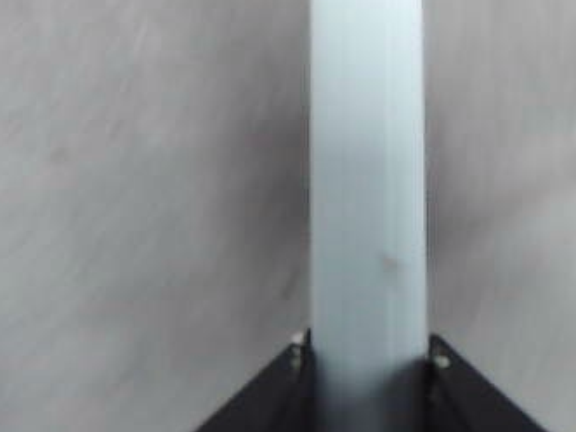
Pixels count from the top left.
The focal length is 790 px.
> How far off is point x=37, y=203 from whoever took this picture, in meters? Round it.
0.37
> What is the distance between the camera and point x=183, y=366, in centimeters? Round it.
34
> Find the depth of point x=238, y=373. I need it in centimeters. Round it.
33
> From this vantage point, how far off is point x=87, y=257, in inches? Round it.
14
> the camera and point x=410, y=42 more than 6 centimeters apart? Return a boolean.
true
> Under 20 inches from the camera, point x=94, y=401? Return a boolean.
true
